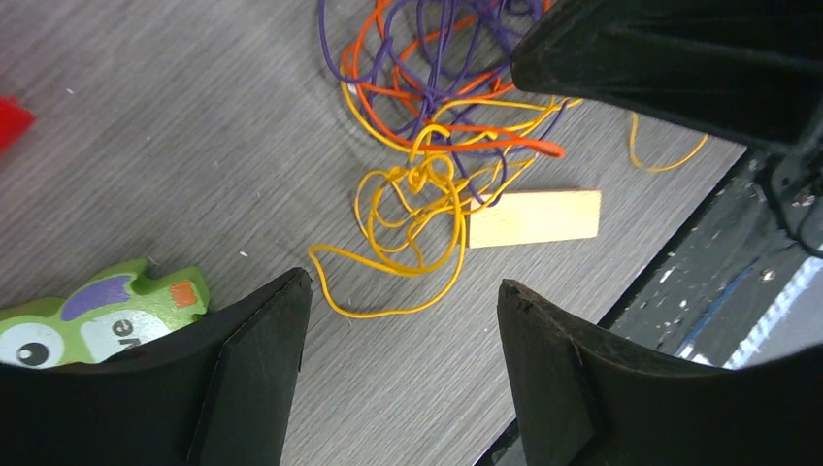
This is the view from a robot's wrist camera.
Operator: Should the hand be moved left or right to match up with the wooden block located at 536,216?
Robot: right
Operator: Give the depth of the wooden block located at 536,216 relative to the camera. I need it in mm. Digits only.
Robot: 200
